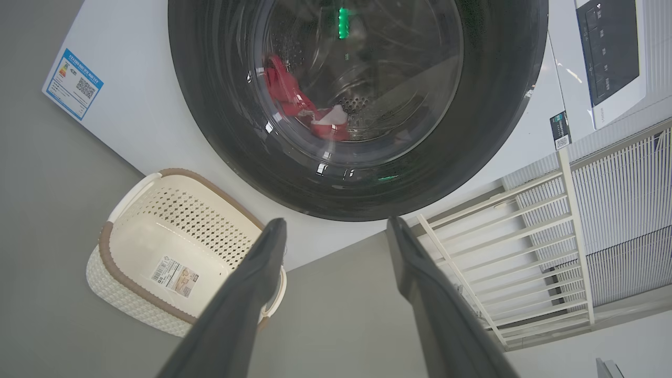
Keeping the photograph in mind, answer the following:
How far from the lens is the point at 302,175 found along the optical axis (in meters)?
0.451

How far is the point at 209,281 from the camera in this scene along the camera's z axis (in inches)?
21.73

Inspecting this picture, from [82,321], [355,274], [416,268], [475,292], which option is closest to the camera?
[416,268]

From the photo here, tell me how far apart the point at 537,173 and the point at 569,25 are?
1340 mm

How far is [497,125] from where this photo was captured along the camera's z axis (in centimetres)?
36.0

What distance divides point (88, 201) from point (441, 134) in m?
0.604

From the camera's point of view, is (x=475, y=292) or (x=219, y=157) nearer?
(x=219, y=157)

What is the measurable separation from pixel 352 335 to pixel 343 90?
2.620ft

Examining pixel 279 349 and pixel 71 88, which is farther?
pixel 279 349

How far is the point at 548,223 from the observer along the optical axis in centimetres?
151.3

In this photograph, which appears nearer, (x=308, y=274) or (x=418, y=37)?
(x=418, y=37)

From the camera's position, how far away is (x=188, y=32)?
322 mm

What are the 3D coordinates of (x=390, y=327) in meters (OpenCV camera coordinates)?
(0.249, 0.568, 1.163)

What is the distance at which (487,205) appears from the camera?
154.0 centimetres

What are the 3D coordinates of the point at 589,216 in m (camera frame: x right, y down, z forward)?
(1.509, 0.078, 1.467)

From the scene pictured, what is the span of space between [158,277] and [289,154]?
0.337m

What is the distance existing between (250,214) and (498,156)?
0.487 m

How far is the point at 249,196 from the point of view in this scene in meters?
0.524

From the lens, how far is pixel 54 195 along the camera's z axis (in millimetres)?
392

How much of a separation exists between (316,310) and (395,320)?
59.3 centimetres

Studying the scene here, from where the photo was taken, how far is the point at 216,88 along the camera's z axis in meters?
0.369

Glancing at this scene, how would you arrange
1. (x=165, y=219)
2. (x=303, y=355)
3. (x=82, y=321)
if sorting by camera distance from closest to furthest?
(x=82, y=321), (x=165, y=219), (x=303, y=355)

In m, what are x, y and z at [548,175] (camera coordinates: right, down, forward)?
(1.157, -0.152, 1.361)
